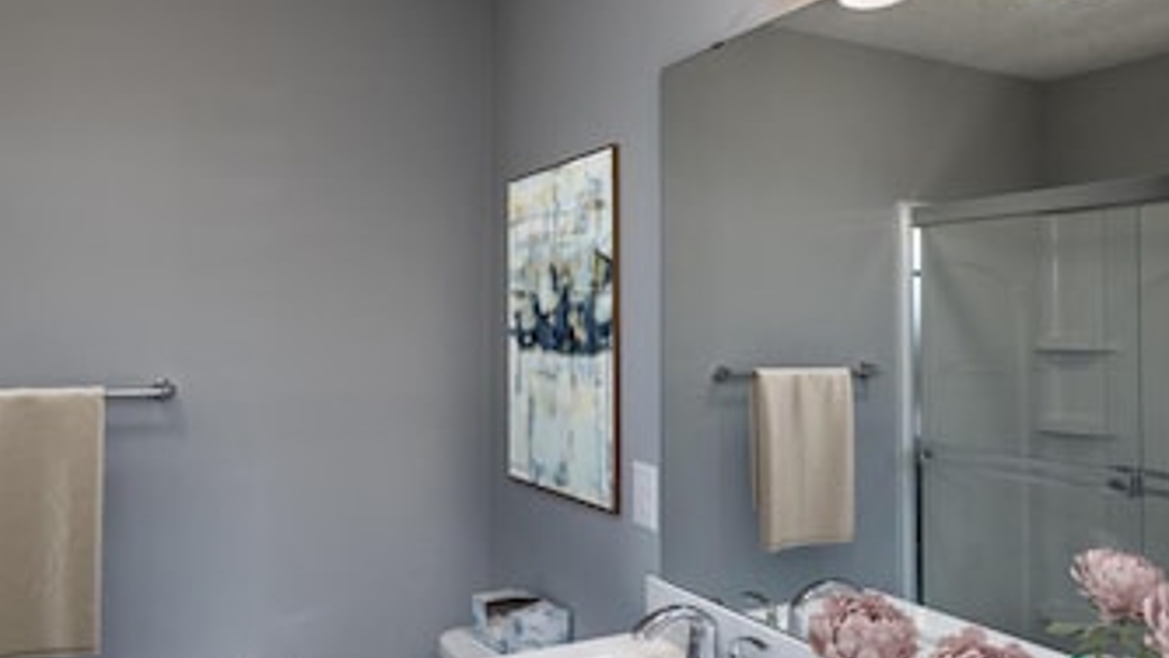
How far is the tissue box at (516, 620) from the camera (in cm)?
202.3
